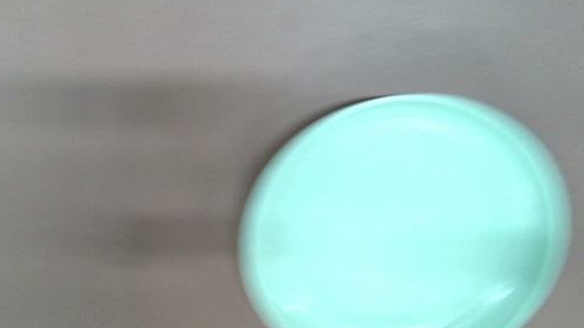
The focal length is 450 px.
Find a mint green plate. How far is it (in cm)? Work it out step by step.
Position in the image: (404, 226)
Endpoints: (240, 266), (567, 204)
Apparent span = sqrt((567 - 240)^2 + (266 - 204)^2) = 333 px
Physical span: about 21.7 cm
Distance from the camera = focal length * physical span / apparent span = 450 * 21.7 / 333 = 29.3 cm
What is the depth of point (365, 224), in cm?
30.3
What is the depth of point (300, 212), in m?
0.30
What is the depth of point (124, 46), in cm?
28.4
